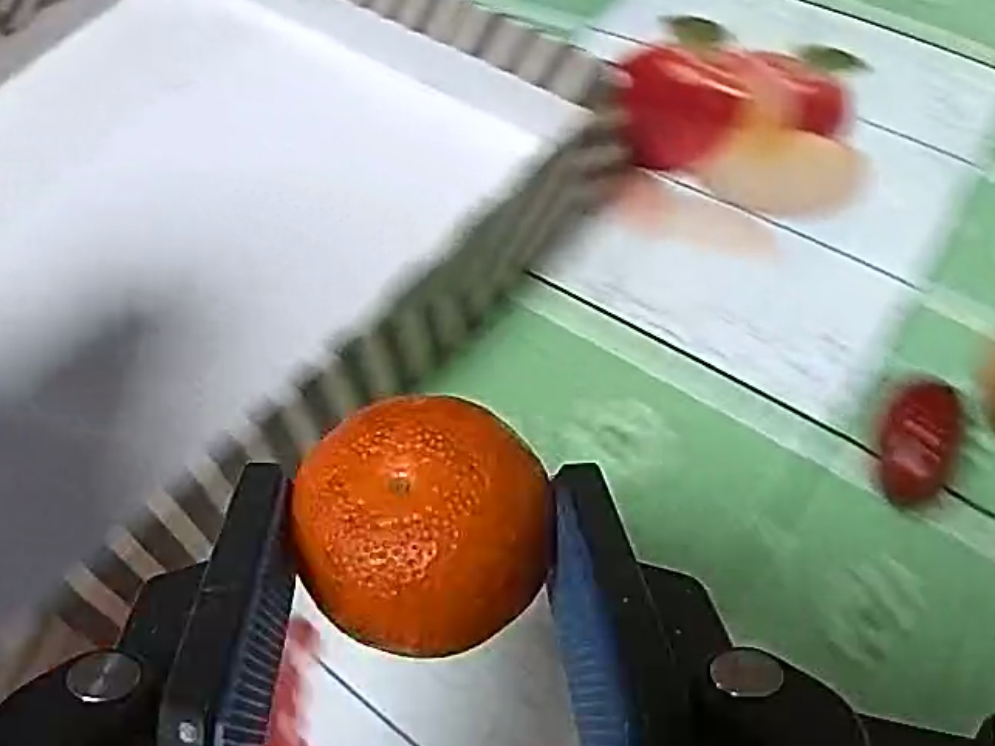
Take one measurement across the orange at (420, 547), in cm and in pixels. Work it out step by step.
Physical span: about 3.2 cm
Edges: (420, 396), (420, 657)
Span in the image = 657 - 396 = 261 px
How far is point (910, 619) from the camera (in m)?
0.158
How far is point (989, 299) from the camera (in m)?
0.200
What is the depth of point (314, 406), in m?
0.196
